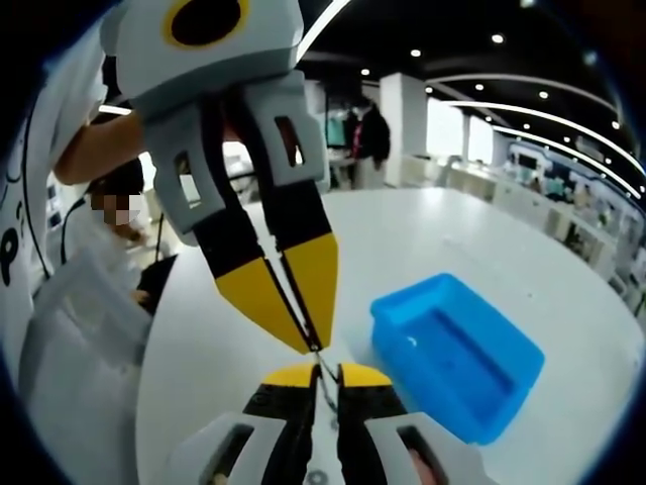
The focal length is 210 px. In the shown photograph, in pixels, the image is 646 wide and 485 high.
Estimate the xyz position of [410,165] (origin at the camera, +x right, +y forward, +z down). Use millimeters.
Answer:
(1229, 2746, -1337)

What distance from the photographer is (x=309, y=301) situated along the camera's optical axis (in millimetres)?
91

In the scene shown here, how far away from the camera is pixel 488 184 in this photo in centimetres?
179.9

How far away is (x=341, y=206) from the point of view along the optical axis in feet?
2.09

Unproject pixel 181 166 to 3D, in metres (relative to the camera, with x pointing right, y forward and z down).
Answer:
(-0.063, 0.072, -0.040)

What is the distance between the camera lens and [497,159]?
315.8cm

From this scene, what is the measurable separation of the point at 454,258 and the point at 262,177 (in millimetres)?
413

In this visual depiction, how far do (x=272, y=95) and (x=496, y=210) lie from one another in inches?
38.64

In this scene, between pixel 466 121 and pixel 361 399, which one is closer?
pixel 361 399

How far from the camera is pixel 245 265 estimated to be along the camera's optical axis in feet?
0.27

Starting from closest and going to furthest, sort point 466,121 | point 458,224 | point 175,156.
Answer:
1. point 175,156
2. point 458,224
3. point 466,121

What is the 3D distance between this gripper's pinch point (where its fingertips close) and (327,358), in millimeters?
97

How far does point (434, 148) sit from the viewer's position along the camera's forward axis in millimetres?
3156

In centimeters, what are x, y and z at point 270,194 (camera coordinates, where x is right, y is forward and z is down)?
(-2.3, 8.2, -2.5)

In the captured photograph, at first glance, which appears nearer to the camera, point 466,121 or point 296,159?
point 296,159

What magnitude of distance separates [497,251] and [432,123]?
12.218 feet

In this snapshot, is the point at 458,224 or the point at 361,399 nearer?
the point at 361,399

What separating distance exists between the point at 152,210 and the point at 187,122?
375.2 centimetres

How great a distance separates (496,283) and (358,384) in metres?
0.37

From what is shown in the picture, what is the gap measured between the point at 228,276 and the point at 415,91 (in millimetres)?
3783

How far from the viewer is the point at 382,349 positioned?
204 millimetres

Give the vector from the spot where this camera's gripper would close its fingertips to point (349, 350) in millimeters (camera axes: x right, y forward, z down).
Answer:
(22, 94, 41)

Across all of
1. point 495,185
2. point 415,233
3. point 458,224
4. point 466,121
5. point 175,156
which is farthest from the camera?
point 466,121

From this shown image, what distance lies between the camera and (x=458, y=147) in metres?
3.27

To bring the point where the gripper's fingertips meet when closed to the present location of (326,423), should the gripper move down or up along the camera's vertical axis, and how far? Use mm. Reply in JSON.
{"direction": "down", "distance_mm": 85}

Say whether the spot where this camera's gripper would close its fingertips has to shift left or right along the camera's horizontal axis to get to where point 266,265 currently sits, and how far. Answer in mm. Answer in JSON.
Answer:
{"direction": "left", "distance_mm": 28}

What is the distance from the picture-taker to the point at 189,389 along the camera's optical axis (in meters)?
0.16
